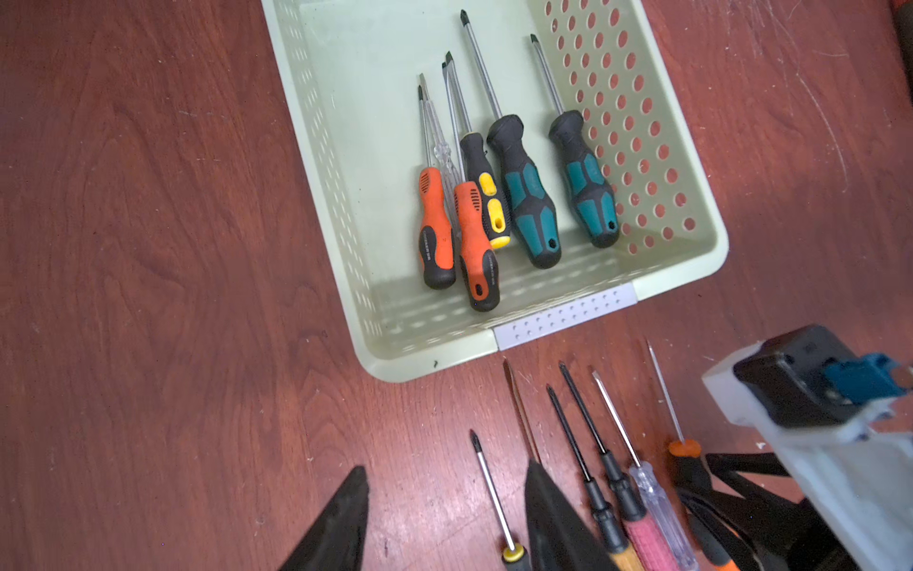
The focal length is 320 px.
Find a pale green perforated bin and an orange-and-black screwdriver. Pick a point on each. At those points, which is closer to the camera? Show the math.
Pale green perforated bin: pixel (356, 50), depth ≈ 26.1 cm
Orange-and-black screwdriver: pixel (435, 234), depth ≈ 22.2 cm
Compare the depths: 22.2 < 26.1
Closer to the camera: orange-and-black screwdriver
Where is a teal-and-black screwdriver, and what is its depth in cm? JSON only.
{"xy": [591, 197], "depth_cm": 23.4}
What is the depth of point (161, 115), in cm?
24.0
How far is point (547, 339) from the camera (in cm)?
24.5
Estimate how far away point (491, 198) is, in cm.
23.1
